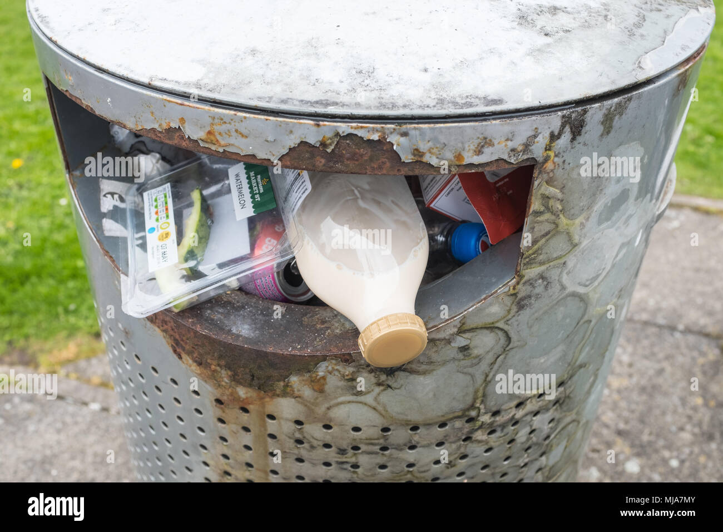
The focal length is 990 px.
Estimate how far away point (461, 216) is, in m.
0.773
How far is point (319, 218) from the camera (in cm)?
71.1
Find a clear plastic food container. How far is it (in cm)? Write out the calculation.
Location: (201, 235)
Edges: (123, 291), (270, 188)
Size in pixels = sqrt((270 - 123)^2 + (291 - 188)^2) = 179 px
Physical size: about 13.5 cm
Distance = focal length * physical size / size in pixels = 990 * 13.5 / 179 = 74.7 cm
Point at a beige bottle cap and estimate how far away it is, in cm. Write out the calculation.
Location: (393, 339)
Edges: (361, 351), (426, 329)
Size in pixels = sqrt((426 - 361)^2 + (351 - 329)^2) = 69 px
Physical size: about 4.5 cm
Distance = focal length * physical size / size in pixels = 990 * 4.5 / 69 = 64.6 cm
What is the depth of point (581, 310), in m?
0.753
